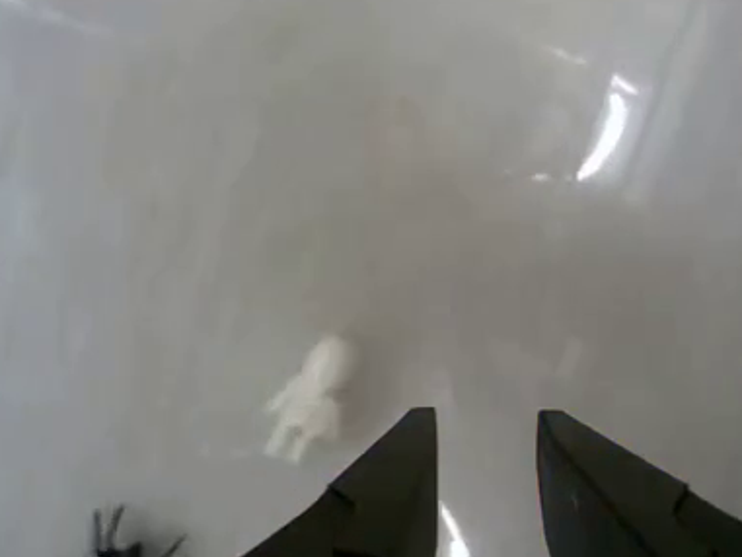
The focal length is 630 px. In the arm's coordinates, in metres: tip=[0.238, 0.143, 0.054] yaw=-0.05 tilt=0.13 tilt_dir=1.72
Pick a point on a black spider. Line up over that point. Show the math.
Black spider: pixel (127, 542)
Spot straight below the gripper: (477, 351)
Gap right in the image ≈ -0.101 m
Gap up in the image ≈ -0.058 m
Image right, in the arm's axes = (cos(yaw), sin(yaw)) = (cos(-0.05), sin(-0.05)) = (0.999, -0.050)
Image up, in the arm's axes = (-sin(yaw), cos(yaw)) = (0.050, 0.999)
Move = gap right · image right + gap up · image up = -0.101 · (0.999, -0.050) + (-0.058) · (0.050, 0.999) = (-0.104, -0.053) m
Target = tip + move = (0.238, 0.143) + (-0.104, -0.053) = (0.134, 0.090) m
Length of the move = √((-0.104)² + (-0.053)²) = 0.117 m
Lined up already (within 0.02 m)? 0.117 ≥ 0.02, so no
